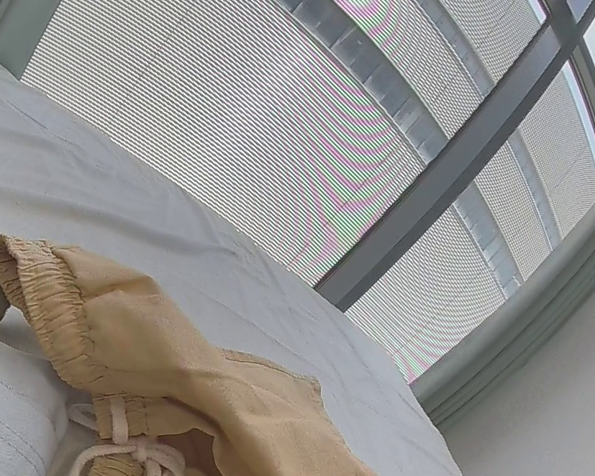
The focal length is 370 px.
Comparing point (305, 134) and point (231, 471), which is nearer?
point (231, 471)

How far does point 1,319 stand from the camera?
6.31 inches

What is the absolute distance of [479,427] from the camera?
6.043ft

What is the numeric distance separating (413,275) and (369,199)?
0.362 meters

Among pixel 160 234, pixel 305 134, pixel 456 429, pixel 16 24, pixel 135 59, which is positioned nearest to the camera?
pixel 160 234

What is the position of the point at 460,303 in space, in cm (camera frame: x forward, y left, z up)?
(179.3, -77.2, -26.9)

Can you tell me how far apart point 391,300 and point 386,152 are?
583 mm

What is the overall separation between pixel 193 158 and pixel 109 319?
3.646ft

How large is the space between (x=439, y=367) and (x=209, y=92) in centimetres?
155.2

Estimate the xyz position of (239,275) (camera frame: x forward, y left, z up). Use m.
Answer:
(0.713, 0.108, -0.070)

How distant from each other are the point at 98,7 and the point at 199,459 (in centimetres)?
120.1

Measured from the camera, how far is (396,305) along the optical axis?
165.4 cm

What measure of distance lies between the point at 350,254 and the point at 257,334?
109.6 cm

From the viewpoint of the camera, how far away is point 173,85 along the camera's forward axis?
43.31 inches

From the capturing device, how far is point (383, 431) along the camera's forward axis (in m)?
0.676

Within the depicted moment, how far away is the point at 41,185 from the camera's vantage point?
0.377 metres

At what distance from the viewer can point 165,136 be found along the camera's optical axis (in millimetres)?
1140

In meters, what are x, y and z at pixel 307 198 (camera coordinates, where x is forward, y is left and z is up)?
(1.430, -0.038, 0.141)

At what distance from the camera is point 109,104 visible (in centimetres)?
103.4

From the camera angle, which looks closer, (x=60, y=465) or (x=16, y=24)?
(x=60, y=465)

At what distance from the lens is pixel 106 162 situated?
0.703 m

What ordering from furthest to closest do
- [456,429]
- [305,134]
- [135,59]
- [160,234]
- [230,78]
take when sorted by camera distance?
1. [456,429]
2. [305,134]
3. [230,78]
4. [135,59]
5. [160,234]

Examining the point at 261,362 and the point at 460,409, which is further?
the point at 460,409
